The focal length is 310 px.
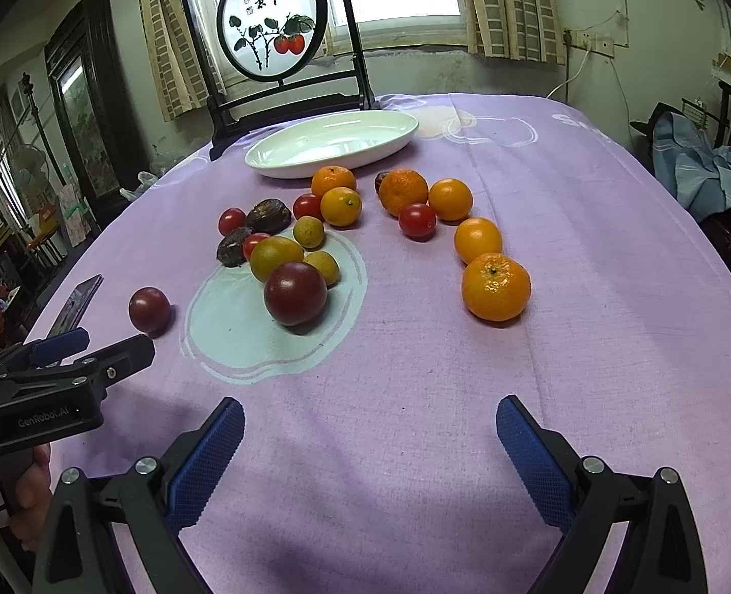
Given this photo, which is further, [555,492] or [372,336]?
[372,336]

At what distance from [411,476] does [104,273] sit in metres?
0.473

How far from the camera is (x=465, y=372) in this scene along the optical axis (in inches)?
6.30

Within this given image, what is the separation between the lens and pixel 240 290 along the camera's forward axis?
0.805ft

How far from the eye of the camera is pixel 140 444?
154 millimetres

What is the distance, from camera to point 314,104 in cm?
55.5

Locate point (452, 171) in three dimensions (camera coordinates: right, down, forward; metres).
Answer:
(0.098, -0.144, 0.331)

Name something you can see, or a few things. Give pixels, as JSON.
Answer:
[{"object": "round painted screen", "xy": [270, 23]}]

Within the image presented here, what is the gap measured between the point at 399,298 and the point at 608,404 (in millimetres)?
148

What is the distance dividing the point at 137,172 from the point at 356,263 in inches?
67.32

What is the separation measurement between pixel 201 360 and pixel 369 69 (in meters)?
1.200

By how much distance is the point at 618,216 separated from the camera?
225 mm

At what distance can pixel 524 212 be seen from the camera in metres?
0.251

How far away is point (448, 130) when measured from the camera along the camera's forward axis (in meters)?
0.420

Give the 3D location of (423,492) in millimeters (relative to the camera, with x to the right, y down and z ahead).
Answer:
(26, 88, 121)

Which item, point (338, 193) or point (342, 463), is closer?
point (342, 463)

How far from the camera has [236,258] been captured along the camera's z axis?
0.268 metres

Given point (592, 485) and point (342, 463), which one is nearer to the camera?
point (592, 485)
